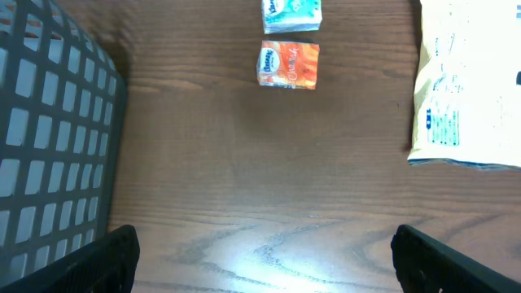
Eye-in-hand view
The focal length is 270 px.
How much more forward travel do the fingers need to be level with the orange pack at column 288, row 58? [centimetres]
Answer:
Something like 27.3 cm.
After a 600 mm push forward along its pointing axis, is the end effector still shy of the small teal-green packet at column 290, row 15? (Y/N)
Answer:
N
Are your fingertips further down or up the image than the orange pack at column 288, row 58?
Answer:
In the image, the fingertips appear further down.
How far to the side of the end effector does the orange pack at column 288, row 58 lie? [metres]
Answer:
Just about 0.033 m right.
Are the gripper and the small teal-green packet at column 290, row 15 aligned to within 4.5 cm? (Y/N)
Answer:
N
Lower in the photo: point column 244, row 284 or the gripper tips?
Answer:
Point column 244, row 284 is lower in the photo.
